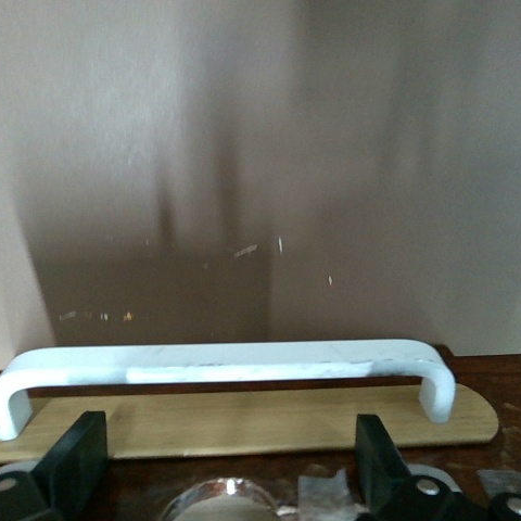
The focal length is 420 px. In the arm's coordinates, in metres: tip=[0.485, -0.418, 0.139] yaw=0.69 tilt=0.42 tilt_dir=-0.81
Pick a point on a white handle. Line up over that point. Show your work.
White handle: at (220, 363)
Where the gripper would land: (234, 250)
Error right in the image: about -0.004 m
Error up in the image: about 0.016 m, ignoring height (the point only appears below the landing spot because of the viewpoint)
Image right, in the arm's axes = (cos(yaw), sin(yaw)) = (cos(0.69), sin(0.69)) = (0.771, 0.637)
Image up, in the arm's axes = (-sin(yaw), cos(yaw)) = (-0.637, 0.771)
Move = error right * image right + error up * image up = -0.004 * (0.771, 0.637) + 0.016 * (-0.637, 0.771) = (-0.013, 0.010) m
Target = tip + move = (0.485, -0.418) + (-0.013, 0.010) = (0.472, -0.408) m
Distance to move = sqrt((-0.013)^2 + 0.010^2) = 0.016 m
Lined up before the move (within 0.02 m)? 0.016 < 0.02, so yes
